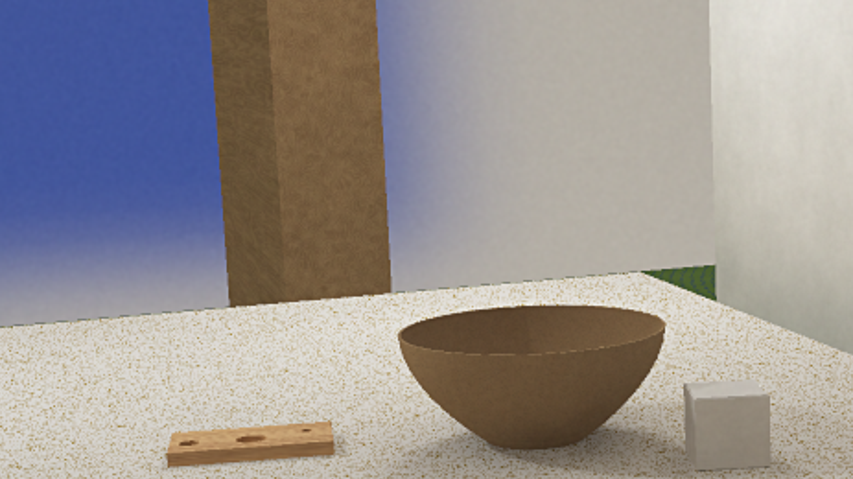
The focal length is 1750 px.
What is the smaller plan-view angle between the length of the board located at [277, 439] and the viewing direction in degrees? 86
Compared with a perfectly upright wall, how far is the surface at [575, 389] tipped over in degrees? 30
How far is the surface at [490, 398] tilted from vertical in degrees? 33
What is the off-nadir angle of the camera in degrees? 83
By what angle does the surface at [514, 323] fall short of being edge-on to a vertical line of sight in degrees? 16
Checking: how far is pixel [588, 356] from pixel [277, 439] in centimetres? 20
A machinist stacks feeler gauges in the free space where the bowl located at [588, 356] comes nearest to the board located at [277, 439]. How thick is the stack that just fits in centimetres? 6
